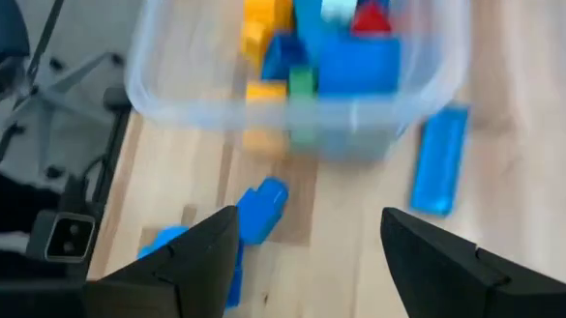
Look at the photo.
Q: which is nearer, the spot at (112, 106) or the spot at (485, 146)
A: Comparing the spot at (112, 106) with the spot at (485, 146), the nearer to the camera is the spot at (485, 146).
Q: Tell me how far into the scene the spot at (351, 192) sits, measured from the camera.
A: The spot at (351, 192) appears at a camera distance of 28.7 cm.
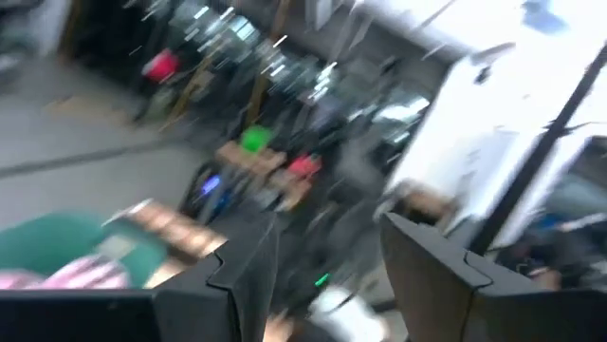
Q: which is nearer, the spot at (142, 139) or the spot at (68, 183)
A: Comparing the spot at (142, 139) with the spot at (68, 183), the nearer to the camera is the spot at (68, 183).
Q: Tell me how far into the scene the spot at (18, 138) sits, measured from the camera.
A: The spot at (18, 138) appears at a camera distance of 248.1 cm.
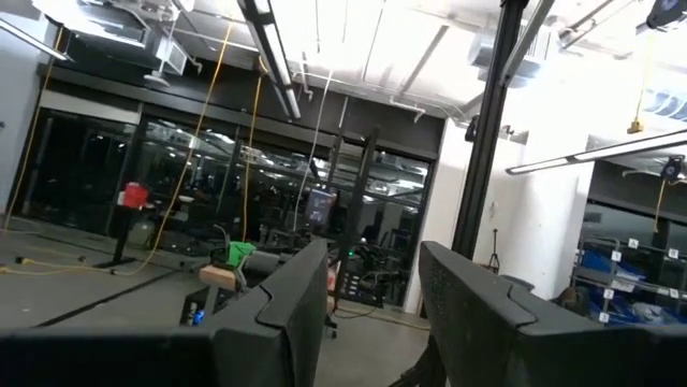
Q: which is nearer, the spot at (57, 160) or the spot at (658, 298)
A: Comparing the spot at (57, 160) with the spot at (658, 298), the nearer to the camera is the spot at (658, 298).
Q: Tell me how far into the scene the spot at (170, 238) sits, measured from the camera.
A: The spot at (170, 238) appears at a camera distance of 470.1 cm.
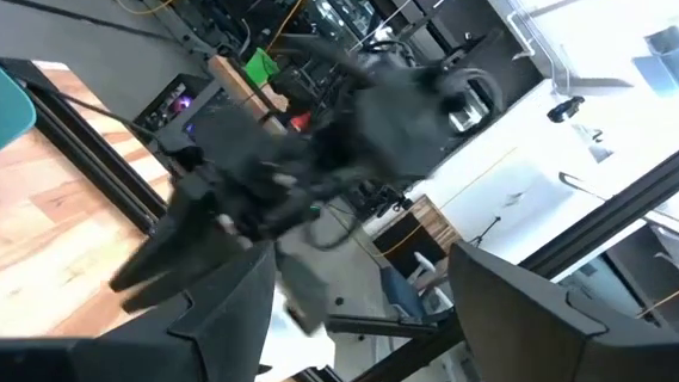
Q: which is nearer, the spot at (603, 24) or the spot at (479, 285)
A: Comparing the spot at (603, 24) with the spot at (479, 285), the nearer to the camera is the spot at (479, 285).
Q: Tell me how far into the scene the spot at (646, 245) sits, measured from the camera.
A: The spot at (646, 245) appears at a camera distance of 489.6 cm.
